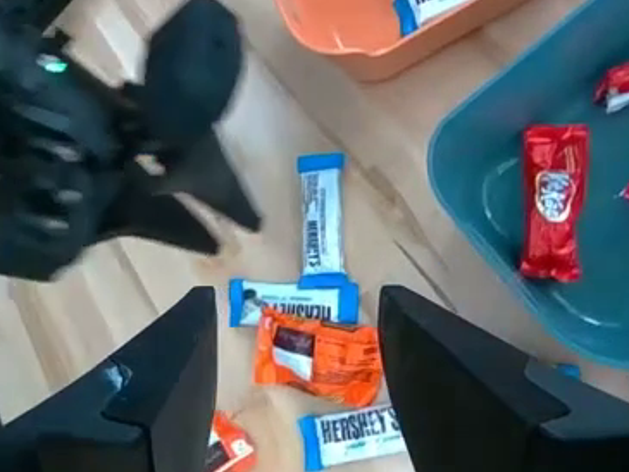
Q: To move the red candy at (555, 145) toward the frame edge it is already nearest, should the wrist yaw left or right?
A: left
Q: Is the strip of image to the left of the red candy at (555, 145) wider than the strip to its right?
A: yes
